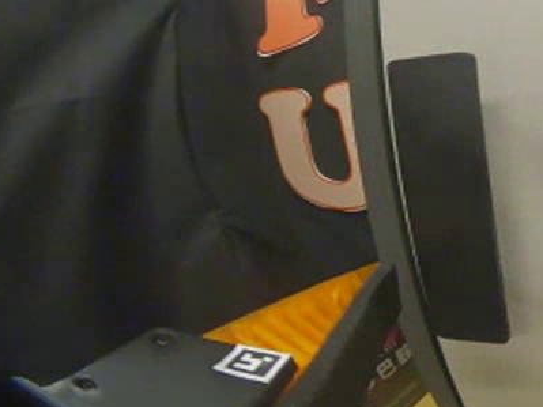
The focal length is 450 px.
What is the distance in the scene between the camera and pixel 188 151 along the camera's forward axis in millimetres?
1249

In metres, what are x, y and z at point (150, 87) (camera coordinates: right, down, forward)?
(-0.369, -0.334, 1.215)

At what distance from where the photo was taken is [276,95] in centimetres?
106.6

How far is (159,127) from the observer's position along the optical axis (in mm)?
1215

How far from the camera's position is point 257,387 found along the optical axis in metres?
0.089

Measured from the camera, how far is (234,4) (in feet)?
3.677

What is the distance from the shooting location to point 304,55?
981 mm

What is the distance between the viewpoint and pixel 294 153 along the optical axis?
1067mm

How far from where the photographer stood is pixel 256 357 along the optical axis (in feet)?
0.333

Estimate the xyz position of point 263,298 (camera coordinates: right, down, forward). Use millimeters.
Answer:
(-39, 274, 1141)

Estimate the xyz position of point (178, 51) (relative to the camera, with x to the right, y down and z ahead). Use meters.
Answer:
(-0.312, -0.479, 1.267)

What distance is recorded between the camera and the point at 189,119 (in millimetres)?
1253
